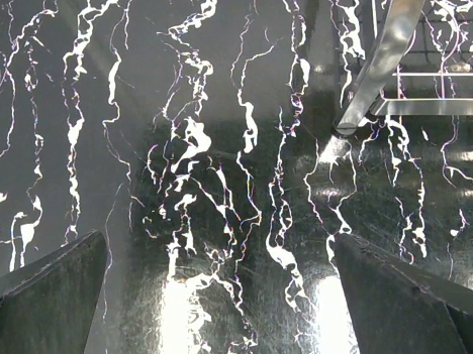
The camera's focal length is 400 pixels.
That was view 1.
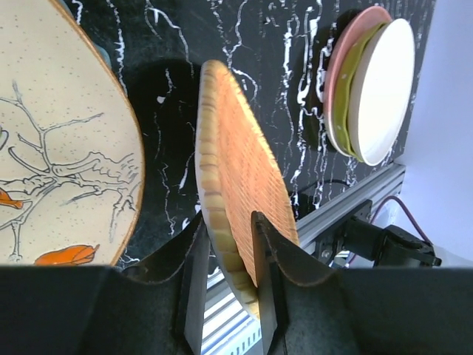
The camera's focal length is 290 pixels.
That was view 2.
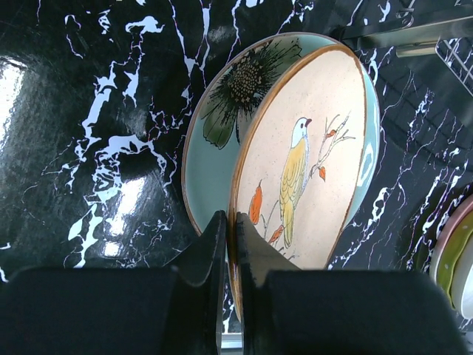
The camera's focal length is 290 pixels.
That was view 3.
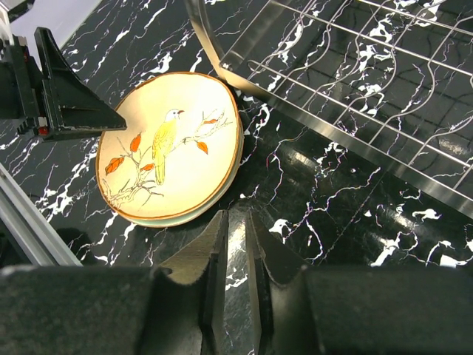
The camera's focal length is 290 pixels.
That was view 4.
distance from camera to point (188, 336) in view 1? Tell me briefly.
Around 13.5 inches.
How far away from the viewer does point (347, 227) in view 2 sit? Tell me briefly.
20.8 inches or so.
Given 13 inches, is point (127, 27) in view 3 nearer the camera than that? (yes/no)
Yes.
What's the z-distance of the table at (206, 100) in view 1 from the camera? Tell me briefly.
About 15.8 inches from the camera.
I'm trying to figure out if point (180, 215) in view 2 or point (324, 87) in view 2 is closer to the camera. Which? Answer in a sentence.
It looks like point (180, 215) in view 2 is nearer.
